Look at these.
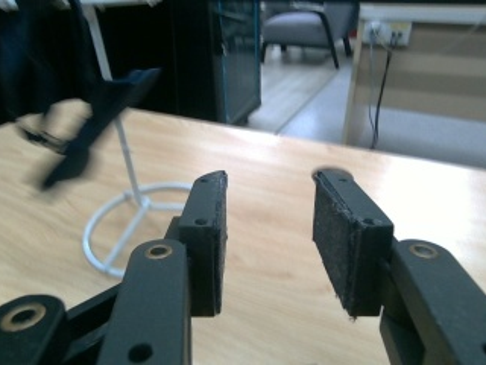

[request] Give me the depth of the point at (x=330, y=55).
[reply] It's roughly 141.1 inches from the lens.
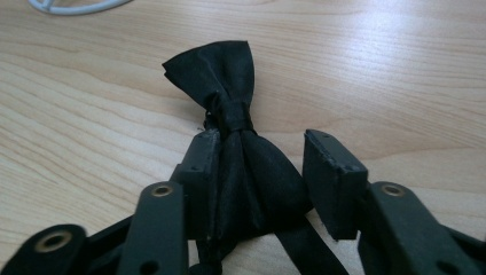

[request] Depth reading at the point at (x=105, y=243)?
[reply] The point at (x=105, y=243) sits about 2.4 inches away.
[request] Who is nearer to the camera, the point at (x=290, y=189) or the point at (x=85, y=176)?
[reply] The point at (x=290, y=189) is in front.
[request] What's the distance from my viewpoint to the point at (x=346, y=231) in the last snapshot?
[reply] It's about 2.9 inches away.
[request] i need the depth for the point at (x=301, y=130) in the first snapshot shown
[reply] Estimated at 81.5 inches.
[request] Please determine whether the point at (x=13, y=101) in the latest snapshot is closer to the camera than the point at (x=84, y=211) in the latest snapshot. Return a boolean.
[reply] False
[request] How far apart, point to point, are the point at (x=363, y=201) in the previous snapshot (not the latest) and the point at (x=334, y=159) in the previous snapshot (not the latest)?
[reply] Looks like 14.2 inches.
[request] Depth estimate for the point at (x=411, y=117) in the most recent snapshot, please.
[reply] Depth: 5.0 inches.
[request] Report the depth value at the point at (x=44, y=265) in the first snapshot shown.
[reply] Depth: 11.6 inches.
